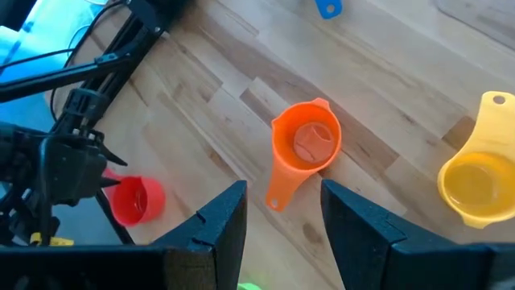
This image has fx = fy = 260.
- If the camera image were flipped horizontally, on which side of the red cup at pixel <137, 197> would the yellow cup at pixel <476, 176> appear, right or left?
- Left.
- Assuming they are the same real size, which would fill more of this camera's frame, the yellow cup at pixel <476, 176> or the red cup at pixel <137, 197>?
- The yellow cup.
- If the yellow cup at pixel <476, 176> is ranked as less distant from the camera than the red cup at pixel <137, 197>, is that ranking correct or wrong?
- Correct.
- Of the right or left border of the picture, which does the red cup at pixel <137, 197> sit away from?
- Right.
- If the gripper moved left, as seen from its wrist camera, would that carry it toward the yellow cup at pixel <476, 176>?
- No.
